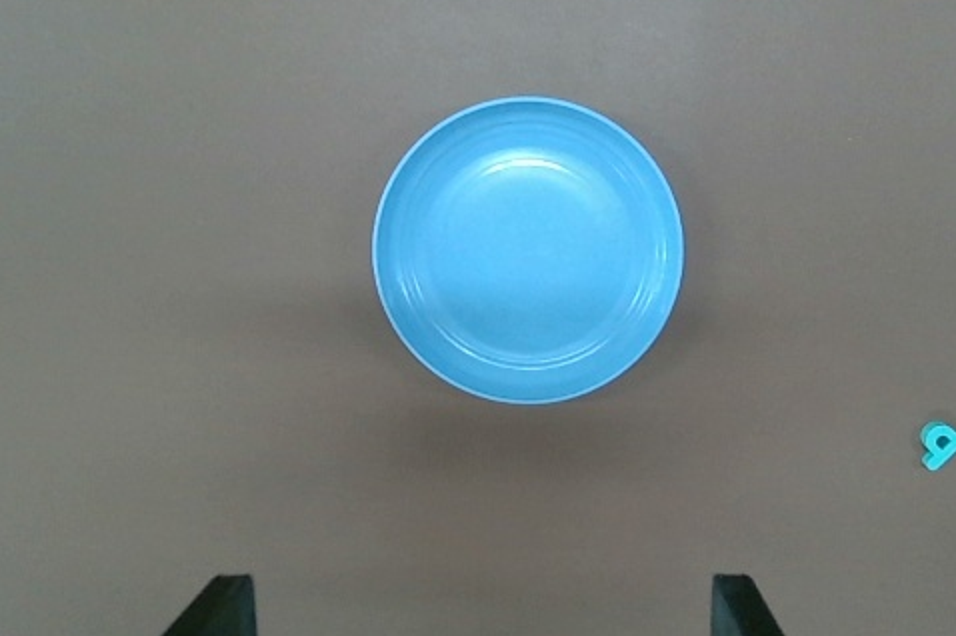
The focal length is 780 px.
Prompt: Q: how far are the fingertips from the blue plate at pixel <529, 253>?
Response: 36.3 cm

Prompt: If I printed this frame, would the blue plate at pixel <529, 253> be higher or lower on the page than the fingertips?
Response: higher

